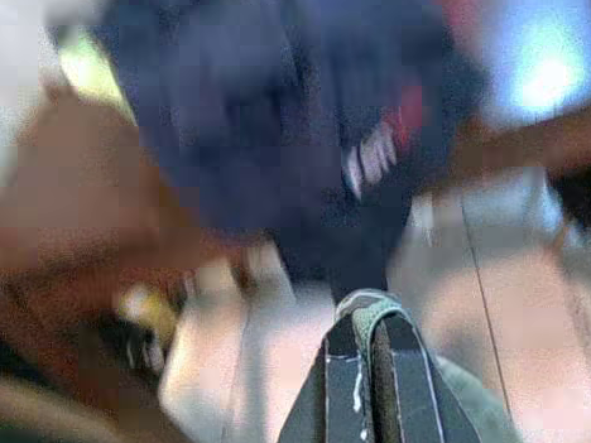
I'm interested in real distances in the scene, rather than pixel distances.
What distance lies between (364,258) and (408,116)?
108 mm

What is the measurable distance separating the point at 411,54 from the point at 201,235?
205 mm

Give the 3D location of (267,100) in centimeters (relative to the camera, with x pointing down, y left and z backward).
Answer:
(-7.4, 1.7, -31.9)

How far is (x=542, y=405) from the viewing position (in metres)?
0.840

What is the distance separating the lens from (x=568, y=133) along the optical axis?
39.0 centimetres

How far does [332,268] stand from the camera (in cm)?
38.6

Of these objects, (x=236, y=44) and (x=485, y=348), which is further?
(x=485, y=348)

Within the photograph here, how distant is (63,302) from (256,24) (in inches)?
11.59

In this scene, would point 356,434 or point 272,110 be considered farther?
point 272,110

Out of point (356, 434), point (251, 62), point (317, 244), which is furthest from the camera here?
point (317, 244)

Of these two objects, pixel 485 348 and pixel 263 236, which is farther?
pixel 485 348

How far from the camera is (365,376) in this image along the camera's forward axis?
0.084 meters

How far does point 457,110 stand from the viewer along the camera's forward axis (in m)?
0.362

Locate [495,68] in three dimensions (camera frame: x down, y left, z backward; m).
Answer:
(-0.128, -0.168, -0.424)

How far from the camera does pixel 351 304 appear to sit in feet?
0.370

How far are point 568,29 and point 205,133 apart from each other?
33.3cm

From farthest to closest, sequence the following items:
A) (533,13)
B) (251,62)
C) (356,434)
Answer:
(533,13), (251,62), (356,434)

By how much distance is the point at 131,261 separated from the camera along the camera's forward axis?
0.424 metres

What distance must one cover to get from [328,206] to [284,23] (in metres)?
0.121

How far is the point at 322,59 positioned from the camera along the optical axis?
12.44 inches

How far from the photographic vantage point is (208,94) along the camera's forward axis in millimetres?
319

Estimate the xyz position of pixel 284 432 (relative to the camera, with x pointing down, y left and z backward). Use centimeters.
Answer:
(3.3, 0.2, -7.8)

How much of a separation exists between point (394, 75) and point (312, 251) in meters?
0.138
